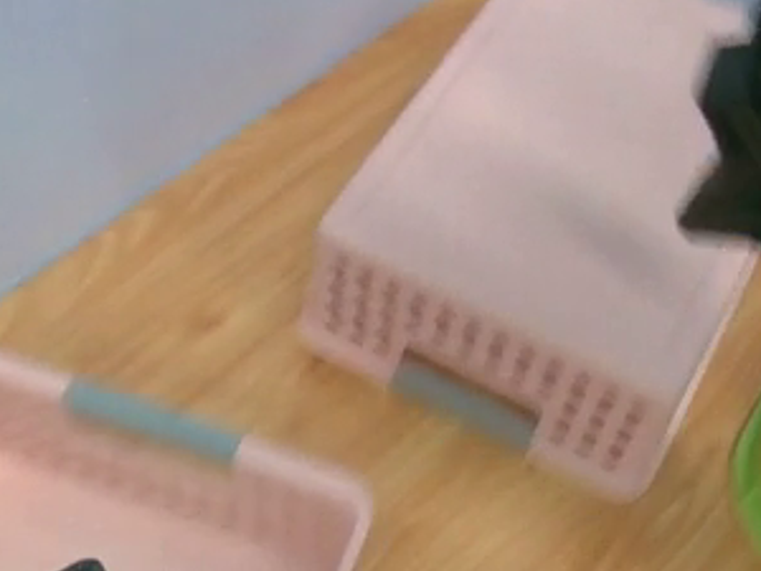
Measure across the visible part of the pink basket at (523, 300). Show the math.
Actual size ~ 19.1 cm
Edge pixels: (399, 121), (742, 285)
Apparent size = sqrt((742 - 399)**2 + (285 - 121)**2) = 380 px
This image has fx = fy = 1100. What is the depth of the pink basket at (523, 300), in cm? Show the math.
Distance from the camera = focal length * actual size / apparent size = 1100 * 19.1 / 380 = 55.3 cm
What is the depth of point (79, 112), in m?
0.544
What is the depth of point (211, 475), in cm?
48.3
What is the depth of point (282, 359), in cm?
58.3
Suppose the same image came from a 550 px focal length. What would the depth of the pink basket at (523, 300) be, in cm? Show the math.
Distance from the camera = focal length * actual size / apparent size = 550 * 19.1 / 380 = 27.6 cm
